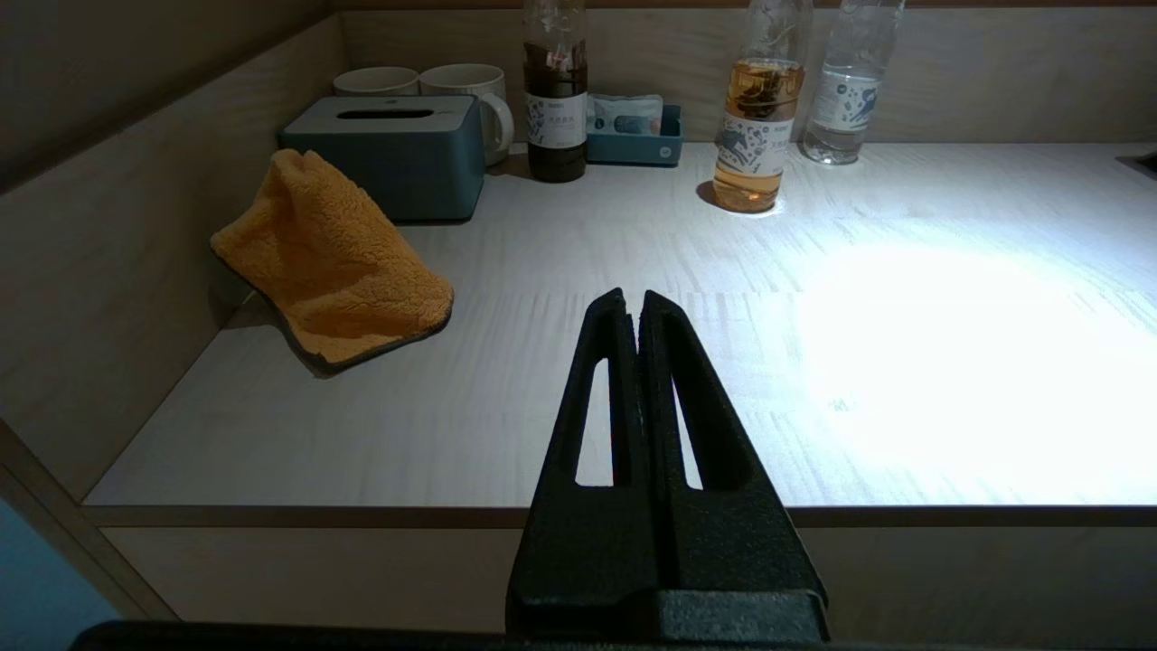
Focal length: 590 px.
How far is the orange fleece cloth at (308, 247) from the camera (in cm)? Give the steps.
True span ~ 14.4 cm
Edges: (258, 193), (399, 344)
Span in pixels = sqrt((399 - 258)**2 + (344 - 193)**2) = 207 px
Depth = focal length * true span / span in pixels = 590 * 14.4 / 207 = 41.0 cm
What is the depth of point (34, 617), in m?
0.347
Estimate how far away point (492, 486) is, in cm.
32.4
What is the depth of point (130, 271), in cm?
34.7
